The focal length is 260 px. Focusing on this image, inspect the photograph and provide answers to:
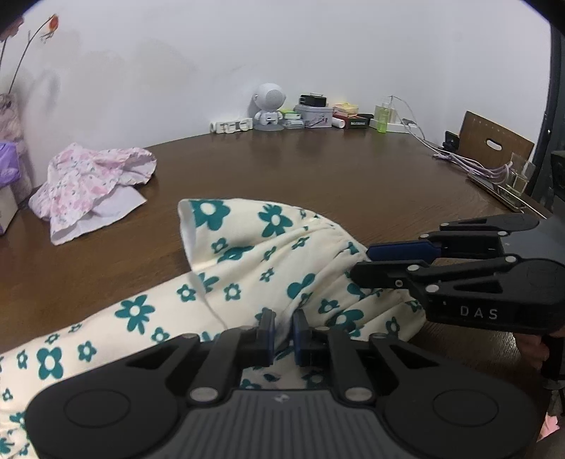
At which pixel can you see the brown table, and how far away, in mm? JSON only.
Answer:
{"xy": [318, 170], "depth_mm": 428}

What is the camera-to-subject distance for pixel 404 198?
0.367 m

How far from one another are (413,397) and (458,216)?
393mm

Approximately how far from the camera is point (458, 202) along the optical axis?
0.382 metres

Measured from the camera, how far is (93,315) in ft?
0.526

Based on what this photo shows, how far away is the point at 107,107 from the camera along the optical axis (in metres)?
0.438

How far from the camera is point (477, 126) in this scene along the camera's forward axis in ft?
2.945

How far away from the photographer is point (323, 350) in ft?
0.334

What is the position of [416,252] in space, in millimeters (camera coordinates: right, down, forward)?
(99, -2, 174)

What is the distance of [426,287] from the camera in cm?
12.4

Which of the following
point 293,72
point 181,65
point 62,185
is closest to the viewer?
point 62,185

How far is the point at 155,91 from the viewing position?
485 mm

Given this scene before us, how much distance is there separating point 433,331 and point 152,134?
2.234 ft

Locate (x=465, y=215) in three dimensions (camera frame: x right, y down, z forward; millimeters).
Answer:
(299, -66, 348)

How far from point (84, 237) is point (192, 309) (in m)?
0.205

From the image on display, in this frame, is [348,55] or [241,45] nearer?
[241,45]

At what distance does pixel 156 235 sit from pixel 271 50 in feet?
2.097

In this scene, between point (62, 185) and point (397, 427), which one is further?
point (62, 185)
